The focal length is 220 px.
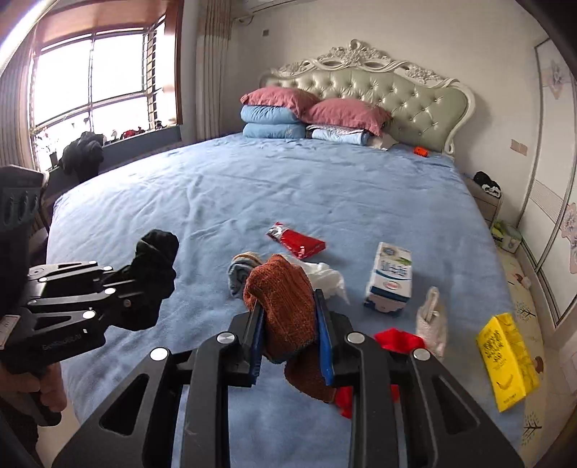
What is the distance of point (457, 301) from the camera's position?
0.836ft

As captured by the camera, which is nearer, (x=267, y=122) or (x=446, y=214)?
(x=446, y=214)

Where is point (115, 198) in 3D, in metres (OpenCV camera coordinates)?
(-0.621, -0.159, 0.614)

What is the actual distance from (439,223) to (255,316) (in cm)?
53.7

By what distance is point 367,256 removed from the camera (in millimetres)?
347

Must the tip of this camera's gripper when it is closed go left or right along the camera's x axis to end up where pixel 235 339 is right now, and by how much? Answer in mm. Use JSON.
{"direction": "left", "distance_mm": 21}

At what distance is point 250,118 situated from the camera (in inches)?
66.15

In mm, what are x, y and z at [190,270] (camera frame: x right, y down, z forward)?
(-152, 43, 321)

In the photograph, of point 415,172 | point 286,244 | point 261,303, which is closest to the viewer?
point 261,303

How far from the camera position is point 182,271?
31.9 cm

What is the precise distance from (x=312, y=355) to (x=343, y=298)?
170mm

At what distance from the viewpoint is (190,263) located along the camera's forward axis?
336 millimetres

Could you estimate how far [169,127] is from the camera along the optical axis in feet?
5.757

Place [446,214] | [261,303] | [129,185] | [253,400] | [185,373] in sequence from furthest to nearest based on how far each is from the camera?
[129,185], [446,214], [253,400], [261,303], [185,373]

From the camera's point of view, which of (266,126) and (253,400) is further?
(266,126)

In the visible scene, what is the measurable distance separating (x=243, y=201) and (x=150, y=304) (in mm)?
443

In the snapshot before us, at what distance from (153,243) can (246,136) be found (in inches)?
73.78

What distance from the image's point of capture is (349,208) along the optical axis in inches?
19.88

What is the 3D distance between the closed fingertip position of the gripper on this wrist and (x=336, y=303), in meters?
0.154

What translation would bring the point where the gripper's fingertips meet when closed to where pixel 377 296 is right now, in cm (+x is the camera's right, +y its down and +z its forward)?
(10.3, 2.7, 11.0)

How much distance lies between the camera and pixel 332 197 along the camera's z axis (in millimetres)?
556

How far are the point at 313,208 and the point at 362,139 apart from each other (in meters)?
1.112

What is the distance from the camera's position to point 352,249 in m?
0.366

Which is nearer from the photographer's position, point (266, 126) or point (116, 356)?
point (116, 356)

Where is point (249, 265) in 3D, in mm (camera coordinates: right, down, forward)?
(-47, 28, 268)

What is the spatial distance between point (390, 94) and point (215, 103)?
1.704m

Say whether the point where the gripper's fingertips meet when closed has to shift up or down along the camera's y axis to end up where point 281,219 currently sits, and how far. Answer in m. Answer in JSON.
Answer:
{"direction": "up", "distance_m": 0.085}
